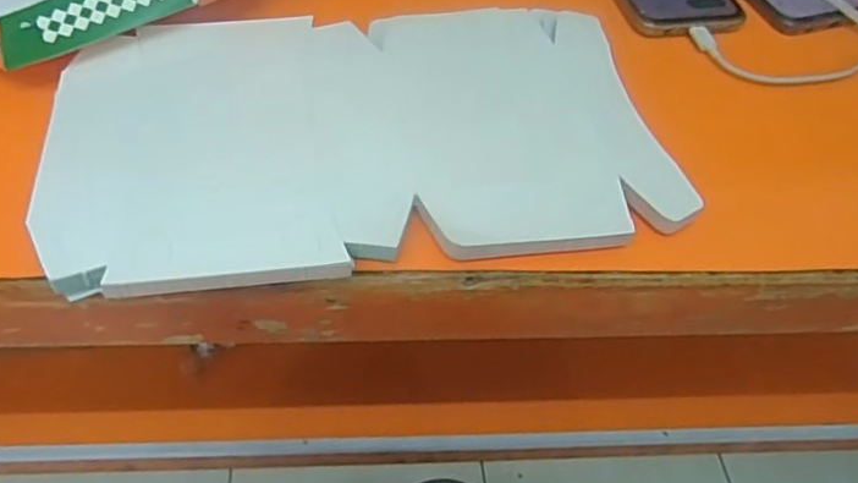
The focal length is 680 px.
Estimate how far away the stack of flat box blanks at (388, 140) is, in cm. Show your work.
Opposite edges: (26, 220), (675, 161)
Physical span ≈ 35.5 cm
Apparent span = √((675 − 26)² + (220 − 161)²) = 652 px
Distance = focal length × physical span / apparent span = 680 × 35.5 / 652 = 37.0 cm
